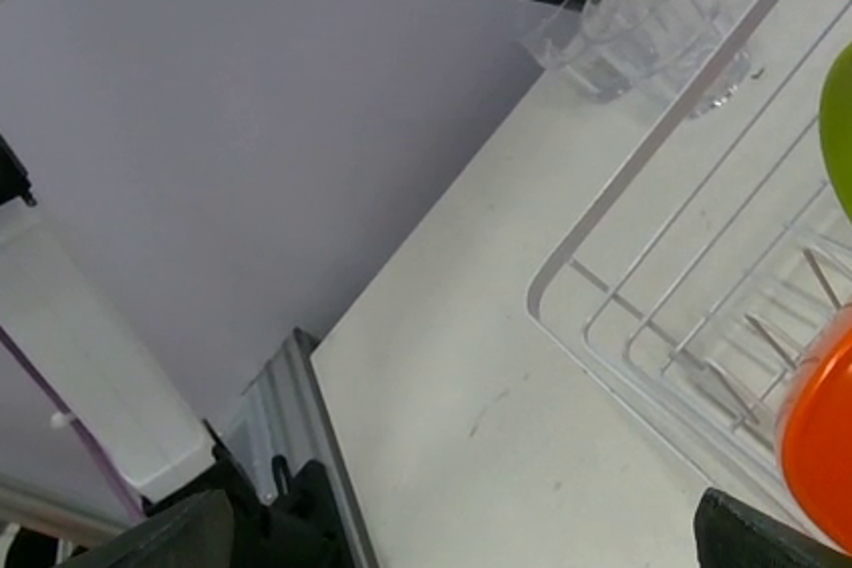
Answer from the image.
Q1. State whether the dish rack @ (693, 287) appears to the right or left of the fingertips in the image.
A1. right

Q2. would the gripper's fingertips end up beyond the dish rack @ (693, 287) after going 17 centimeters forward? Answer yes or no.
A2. No

